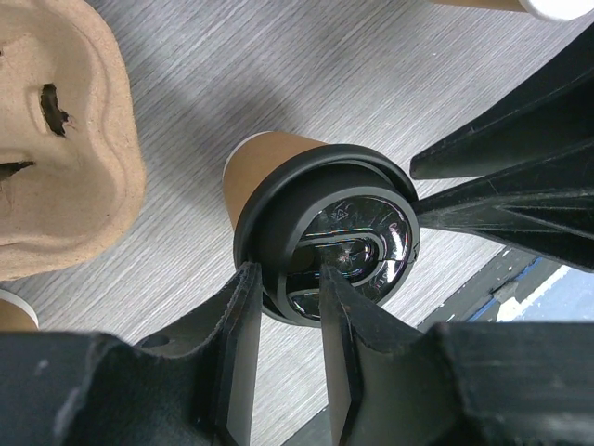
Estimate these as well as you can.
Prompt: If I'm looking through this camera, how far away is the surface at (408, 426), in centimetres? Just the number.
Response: 4.6

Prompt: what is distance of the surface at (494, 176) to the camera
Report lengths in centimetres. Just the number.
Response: 13.4

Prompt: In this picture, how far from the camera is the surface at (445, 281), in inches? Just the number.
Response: 14.5

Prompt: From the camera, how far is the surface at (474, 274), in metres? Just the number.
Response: 0.387

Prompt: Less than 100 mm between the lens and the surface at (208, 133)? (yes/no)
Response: No

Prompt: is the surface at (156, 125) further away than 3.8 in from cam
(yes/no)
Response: Yes

